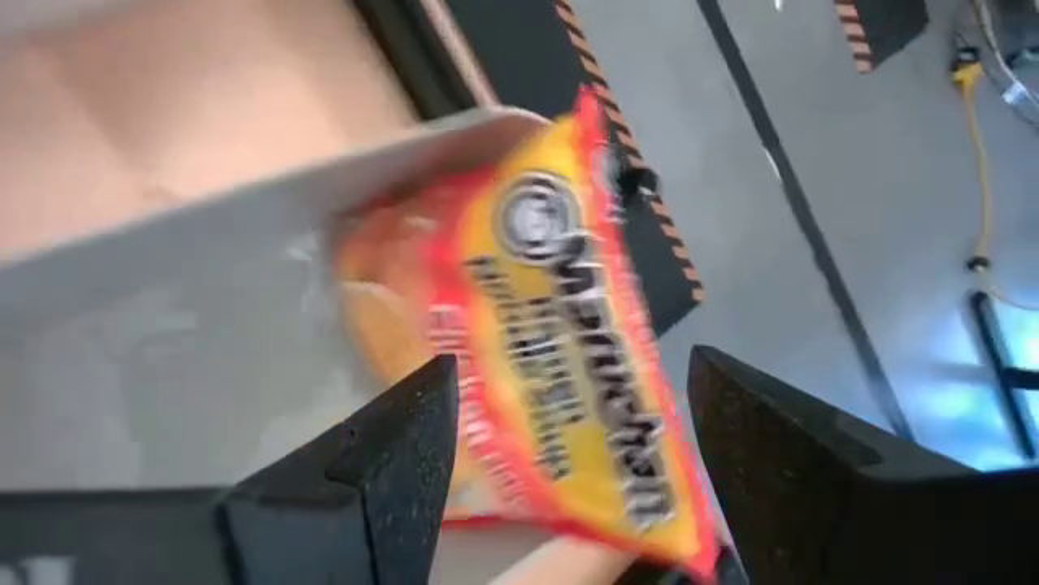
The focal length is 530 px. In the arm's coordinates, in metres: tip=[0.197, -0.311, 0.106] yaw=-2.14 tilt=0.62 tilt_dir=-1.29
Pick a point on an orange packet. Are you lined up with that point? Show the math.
Orange packet: pixel (552, 325)
Going straight down, the gripper lands at: (483, 370)
Offset right in the picture ≈ 0.016 m
Offset up in the picture ≈ 0.012 m
Picture right, in the arm's axes = (cos(yaw), sin(yaw)) = (cos(-2.14), sin(-2.14)) = (-0.539, -0.842)
Picture up, in the arm's axes = (-sin(yaw), cos(yaw)) = (0.842, -0.539)
Move = offset right * picture right + offset up * picture up = 0.016 * (-0.539, -0.842) + 0.012 * (0.842, -0.539) = (0.001, -0.020) m
Goal = tip + move = (0.197, -0.311) + (0.001, -0.020) = (0.198, -0.331) m
Length of the move = sqrt(0.001^2 + (-0.020)^2) = 0.02002 m
Lined up (within 0.02 m)? 0.02002 >= 0.02, so no
